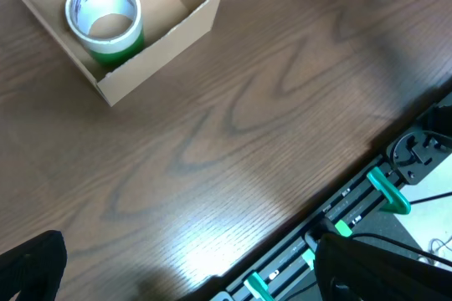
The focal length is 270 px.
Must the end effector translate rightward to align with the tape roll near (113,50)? no
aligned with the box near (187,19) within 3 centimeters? no
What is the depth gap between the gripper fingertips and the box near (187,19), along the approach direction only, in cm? 28.3
